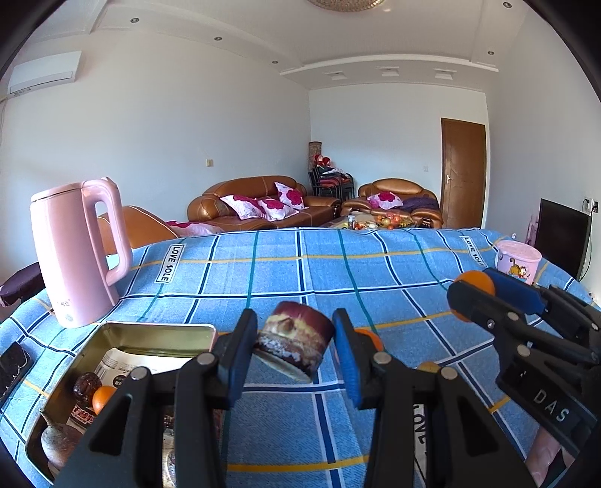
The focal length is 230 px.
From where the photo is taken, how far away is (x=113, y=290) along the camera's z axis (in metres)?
0.299

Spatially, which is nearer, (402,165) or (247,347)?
(247,347)

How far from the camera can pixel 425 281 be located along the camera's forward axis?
0.339 meters

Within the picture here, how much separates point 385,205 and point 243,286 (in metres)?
3.162

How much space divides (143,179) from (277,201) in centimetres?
157.5

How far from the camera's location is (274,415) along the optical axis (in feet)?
0.506

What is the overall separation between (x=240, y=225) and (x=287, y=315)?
1.967 metres

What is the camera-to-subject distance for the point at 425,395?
0.060m

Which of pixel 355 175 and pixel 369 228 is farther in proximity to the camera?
pixel 355 175

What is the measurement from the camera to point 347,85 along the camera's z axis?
350.2 centimetres

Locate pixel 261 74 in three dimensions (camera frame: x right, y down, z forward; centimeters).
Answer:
(-52.1, -290.0, 278.8)

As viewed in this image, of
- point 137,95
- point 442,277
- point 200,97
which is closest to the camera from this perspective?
point 442,277

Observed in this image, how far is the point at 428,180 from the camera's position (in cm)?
341.4

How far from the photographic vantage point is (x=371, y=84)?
3281 millimetres

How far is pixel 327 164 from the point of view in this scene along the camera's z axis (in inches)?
156.87

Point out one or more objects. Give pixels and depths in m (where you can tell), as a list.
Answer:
- dark phone [11, 366]
- pink kettle [77, 252]
- dark red printed tin [295, 344]: 0.094 m
- open metal box [150, 332]: 0.195 m

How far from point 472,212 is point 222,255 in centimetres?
446.4

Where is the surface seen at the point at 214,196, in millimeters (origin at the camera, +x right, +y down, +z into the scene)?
(-871, -662, 2361)
